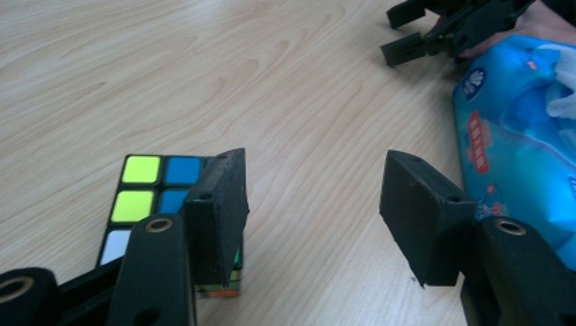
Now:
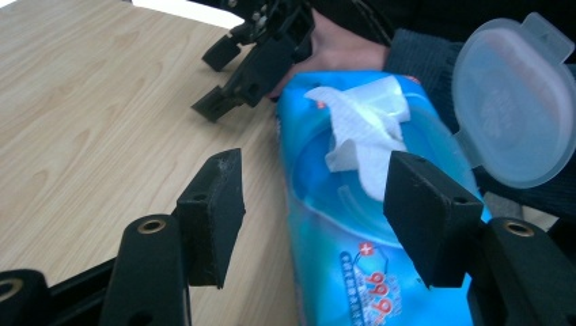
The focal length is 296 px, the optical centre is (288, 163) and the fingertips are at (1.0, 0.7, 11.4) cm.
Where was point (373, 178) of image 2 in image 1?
out of view
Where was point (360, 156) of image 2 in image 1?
out of view
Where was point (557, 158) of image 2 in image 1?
out of view
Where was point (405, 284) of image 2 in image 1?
out of view
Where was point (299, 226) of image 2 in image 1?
[511, 149]
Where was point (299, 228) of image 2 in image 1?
[511, 151]
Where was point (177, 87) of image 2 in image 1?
[358, 31]
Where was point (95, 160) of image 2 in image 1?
[294, 65]
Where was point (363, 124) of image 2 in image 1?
out of view
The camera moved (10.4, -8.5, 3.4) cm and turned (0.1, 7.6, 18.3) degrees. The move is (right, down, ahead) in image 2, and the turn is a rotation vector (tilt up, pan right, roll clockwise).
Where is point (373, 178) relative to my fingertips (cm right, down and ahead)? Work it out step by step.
Same point in image 1: out of view, so can't triangulate
Depth ≈ 15.7 cm
Right of the camera = (x - centre x) * depth / focal length = (373 - 288) * 15.7 / 296 = 4.5 cm
Down from the camera = (y - centre y) * depth / focal length = (178 - 163) * 15.7 / 296 = 0.8 cm
Offset = (right, down, depth) - fingertips = (4.5, 0.8, 15.7) - (1.0, 0.7, 11.4) = (3.5, 0.1, 4.3) cm
Between the fingers? no
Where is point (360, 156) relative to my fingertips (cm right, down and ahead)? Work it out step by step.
Same point in image 1: out of view, so can't triangulate
Depth ≈ 15.8 cm
Right of the camera = (x - centre x) * depth / focal length = (360 - 288) * 15.8 / 296 = 3.8 cm
Down from the camera = (y - centre y) * depth / focal length = (156 - 163) * 15.8 / 296 = -0.4 cm
Offset = (right, down, depth) - fingertips = (3.8, -0.4, 15.8) - (1.0, 0.7, 11.4) = (2.8, -1.1, 4.4) cm
Between the fingers? no
